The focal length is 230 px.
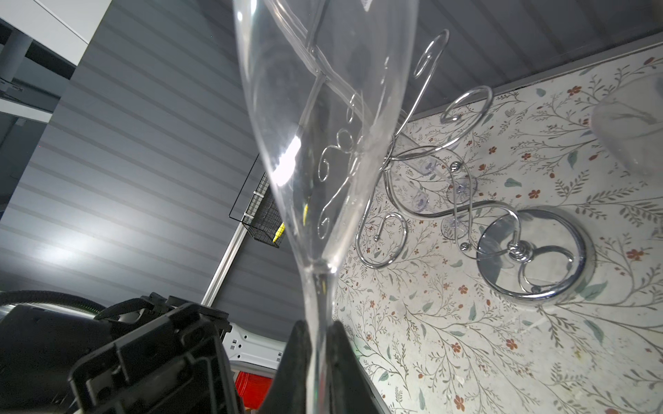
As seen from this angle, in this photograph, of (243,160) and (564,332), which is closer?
(564,332)

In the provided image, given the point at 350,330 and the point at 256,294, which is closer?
the point at 350,330

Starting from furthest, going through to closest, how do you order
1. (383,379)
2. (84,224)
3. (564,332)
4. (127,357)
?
(84,224) → (383,379) → (564,332) → (127,357)

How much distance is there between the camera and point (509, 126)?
0.500 m

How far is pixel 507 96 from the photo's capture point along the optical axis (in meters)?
0.536

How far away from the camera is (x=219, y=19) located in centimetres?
71.0

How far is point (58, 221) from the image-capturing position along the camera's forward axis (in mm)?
639

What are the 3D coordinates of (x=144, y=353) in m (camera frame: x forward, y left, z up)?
(0.134, 0.101, -0.082)

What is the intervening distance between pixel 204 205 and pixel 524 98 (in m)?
0.878

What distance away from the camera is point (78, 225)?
25.78 inches

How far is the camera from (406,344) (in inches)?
19.61

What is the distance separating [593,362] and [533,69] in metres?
0.538

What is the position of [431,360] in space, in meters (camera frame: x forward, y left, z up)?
(0.440, -0.213, -0.282)

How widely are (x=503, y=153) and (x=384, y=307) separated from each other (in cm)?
42.9

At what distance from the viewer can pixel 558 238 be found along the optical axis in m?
0.340

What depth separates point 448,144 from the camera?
601 mm

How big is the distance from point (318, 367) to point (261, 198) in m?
0.737
